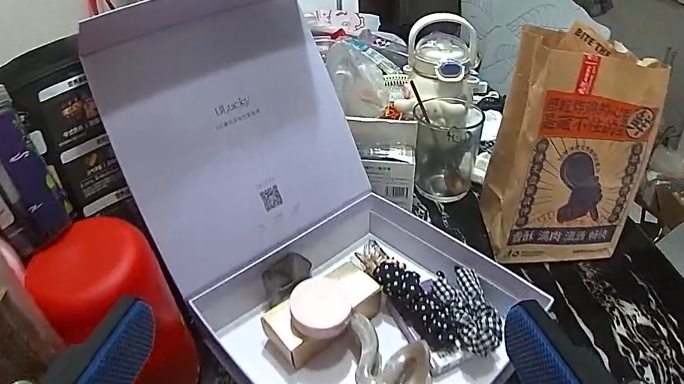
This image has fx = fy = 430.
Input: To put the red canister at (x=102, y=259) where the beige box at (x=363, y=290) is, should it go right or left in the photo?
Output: Right.
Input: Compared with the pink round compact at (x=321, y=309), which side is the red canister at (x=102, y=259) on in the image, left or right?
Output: Left.
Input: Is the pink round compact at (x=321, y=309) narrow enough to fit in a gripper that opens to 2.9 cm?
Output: No.
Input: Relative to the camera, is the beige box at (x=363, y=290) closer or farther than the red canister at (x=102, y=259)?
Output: Farther.
